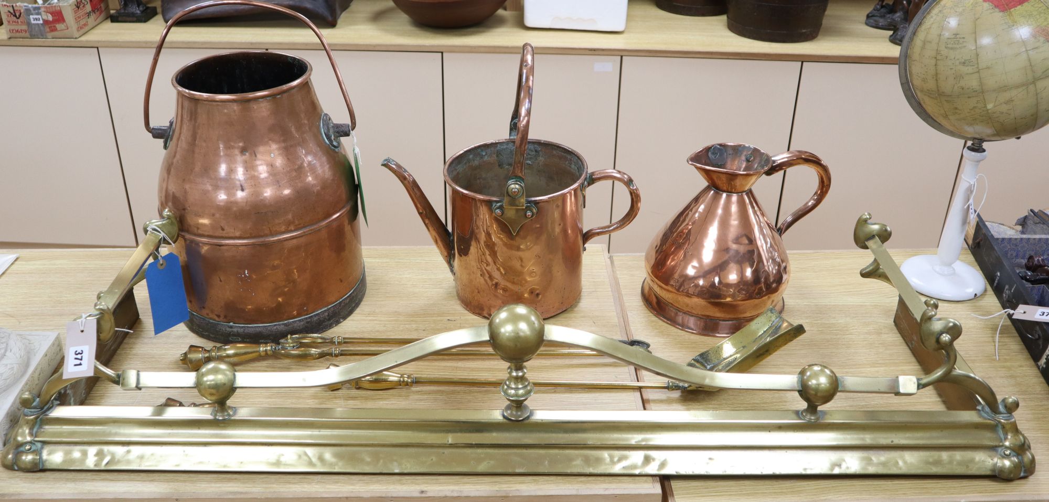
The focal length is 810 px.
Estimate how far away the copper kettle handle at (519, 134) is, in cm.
93.6
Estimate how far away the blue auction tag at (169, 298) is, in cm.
99.3
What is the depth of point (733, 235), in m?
1.053
